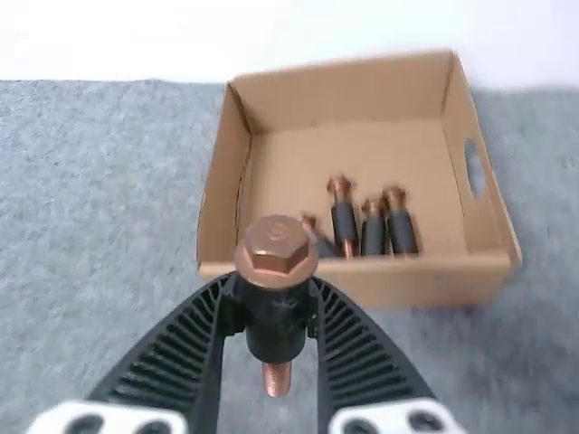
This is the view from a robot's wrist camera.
Say the depth of the box seen at (352, 78). Report lengths in metres. Answer: approx. 0.349 m
please estimate depth for the assembled bolt seen at (275, 271)
Report lengths in metres. Answer: approx. 0.111 m
Estimate depth: the surface at (372, 172). Report lengths in metres. Answer: approx. 0.358 m
Find the distance between the surface at (521, 284) and the camera. Report lengths in metres. Answer: approx. 0.288 m
Not the pixel distance, the real one: how far is the box seen at (352, 78) from the assembled bolt seen at (275, 271) (metres)? Answer: approx. 0.278 m
Give the depth of the surface at (448, 157) relative to the camera. Report lengths in metres. Answer: approx. 0.355 m
The surface at (158, 419): more than 0.17 m from the lens or not? Answer: no
